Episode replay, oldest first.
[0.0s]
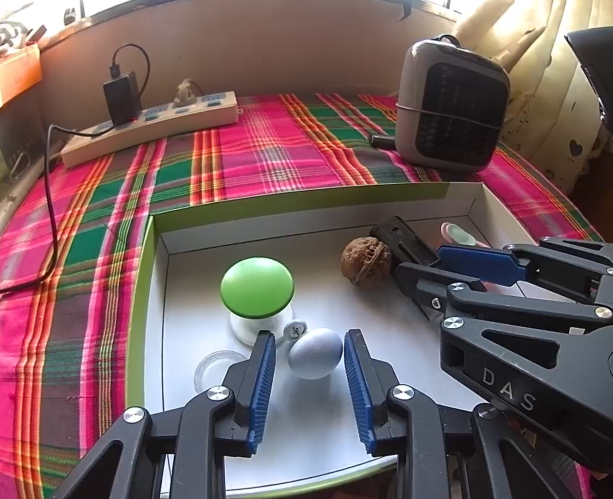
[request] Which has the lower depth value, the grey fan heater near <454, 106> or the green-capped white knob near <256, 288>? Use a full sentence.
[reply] For the grey fan heater near <454, 106> versus the green-capped white knob near <256, 288>, closer to the camera is the green-capped white knob.
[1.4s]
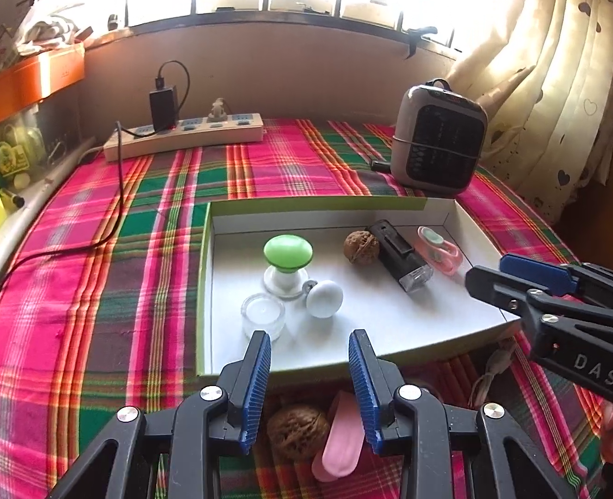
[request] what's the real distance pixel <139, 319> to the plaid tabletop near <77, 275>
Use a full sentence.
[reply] Measured in 3D, the distance from pixel <139, 319> to the plaid tabletop near <77, 275> is 3.5 in.
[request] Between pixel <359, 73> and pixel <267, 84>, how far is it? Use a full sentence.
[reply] Pixel <267, 84> and pixel <359, 73> are 7.4 in apart.
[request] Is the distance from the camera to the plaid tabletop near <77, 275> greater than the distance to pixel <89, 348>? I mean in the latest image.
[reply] yes
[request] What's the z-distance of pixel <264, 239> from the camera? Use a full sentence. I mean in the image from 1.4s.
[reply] Measured from the camera, pixel <264, 239> is 9.5 in away.
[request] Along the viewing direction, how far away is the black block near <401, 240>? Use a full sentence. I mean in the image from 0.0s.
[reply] The black block near <401, 240> is at a depth of 6.4 in.
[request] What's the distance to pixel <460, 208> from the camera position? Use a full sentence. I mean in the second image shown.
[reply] Looking through the camera, pixel <460, 208> is about 10.1 in away.
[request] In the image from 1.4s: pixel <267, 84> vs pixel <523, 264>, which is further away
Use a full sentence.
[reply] As for pixel <267, 84> and pixel <523, 264>, the farther away is pixel <267, 84>.
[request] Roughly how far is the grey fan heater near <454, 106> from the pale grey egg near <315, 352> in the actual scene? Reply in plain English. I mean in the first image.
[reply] Straight-line distance, the grey fan heater near <454, 106> to the pale grey egg near <315, 352>: 9.6 in.
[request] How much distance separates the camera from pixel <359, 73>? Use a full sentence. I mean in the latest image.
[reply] Pixel <359, 73> has a depth from the camera of 19.6 in.
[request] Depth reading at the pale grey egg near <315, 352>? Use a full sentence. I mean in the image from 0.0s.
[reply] Relative to the camera, the pale grey egg near <315, 352> sits at a depth of 4.4 in.
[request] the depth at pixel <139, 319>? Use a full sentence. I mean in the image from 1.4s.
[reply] The distance between the camera and pixel <139, 319> comes out to 6.8 in.
